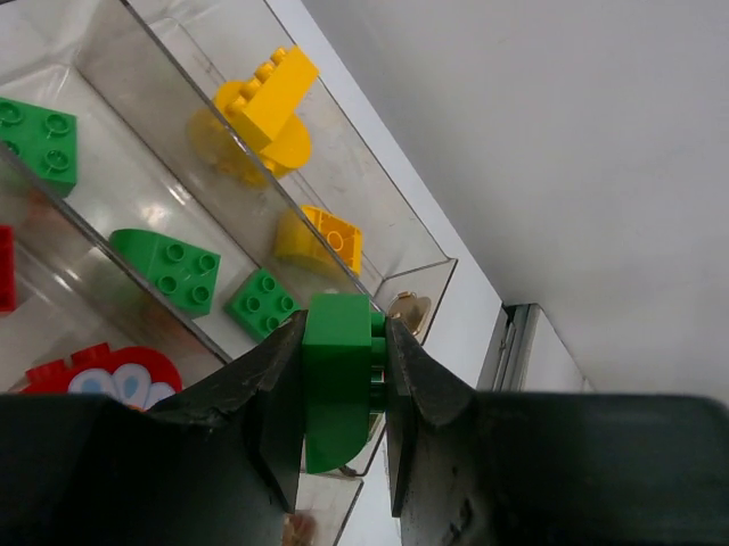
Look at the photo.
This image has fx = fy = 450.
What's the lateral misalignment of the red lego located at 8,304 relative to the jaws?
left 13.3 cm
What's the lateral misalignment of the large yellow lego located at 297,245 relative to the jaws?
left 3.0 cm
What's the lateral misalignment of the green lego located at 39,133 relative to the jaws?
left 12.7 cm
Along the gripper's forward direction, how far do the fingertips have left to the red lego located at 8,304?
1.8 cm
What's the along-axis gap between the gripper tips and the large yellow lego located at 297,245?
8.1 cm
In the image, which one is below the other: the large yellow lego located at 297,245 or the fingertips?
the fingertips
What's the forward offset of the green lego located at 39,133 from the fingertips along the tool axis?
7.6 cm
